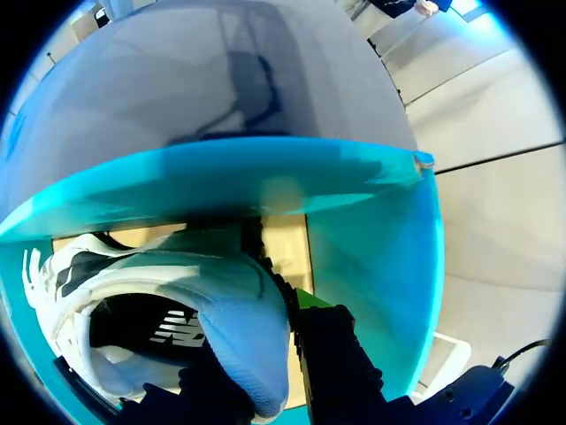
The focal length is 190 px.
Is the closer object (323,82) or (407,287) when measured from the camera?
(407,287)

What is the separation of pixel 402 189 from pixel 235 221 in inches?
5.41

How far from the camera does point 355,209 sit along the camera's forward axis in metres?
0.104

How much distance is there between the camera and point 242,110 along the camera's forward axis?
0.181 metres

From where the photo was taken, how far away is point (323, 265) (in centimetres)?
15.5

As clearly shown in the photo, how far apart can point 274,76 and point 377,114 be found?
161mm

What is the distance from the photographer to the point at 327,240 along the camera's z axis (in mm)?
143

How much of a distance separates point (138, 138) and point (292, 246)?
210 mm

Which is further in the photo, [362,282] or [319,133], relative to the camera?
[319,133]

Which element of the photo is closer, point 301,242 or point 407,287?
point 407,287

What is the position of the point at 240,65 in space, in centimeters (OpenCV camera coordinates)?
(-5.4, -20.1, 18.3)

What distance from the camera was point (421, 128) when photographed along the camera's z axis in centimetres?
96.1

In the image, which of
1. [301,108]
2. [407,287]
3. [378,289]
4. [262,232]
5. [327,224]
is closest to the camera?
[407,287]

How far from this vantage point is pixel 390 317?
7.5 centimetres

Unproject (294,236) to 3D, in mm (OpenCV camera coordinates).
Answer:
(12, 19, 180)

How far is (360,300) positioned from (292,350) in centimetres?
12.5

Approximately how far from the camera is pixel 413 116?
3.492ft

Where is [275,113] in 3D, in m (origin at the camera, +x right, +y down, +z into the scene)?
(-0.007, -0.117, 0.189)

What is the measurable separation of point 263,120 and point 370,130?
14.9 cm

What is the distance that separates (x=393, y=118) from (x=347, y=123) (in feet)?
0.370

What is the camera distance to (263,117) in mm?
186

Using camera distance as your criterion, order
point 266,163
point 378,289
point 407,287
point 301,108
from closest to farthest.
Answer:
point 266,163, point 407,287, point 378,289, point 301,108

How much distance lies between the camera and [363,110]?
22.0 centimetres
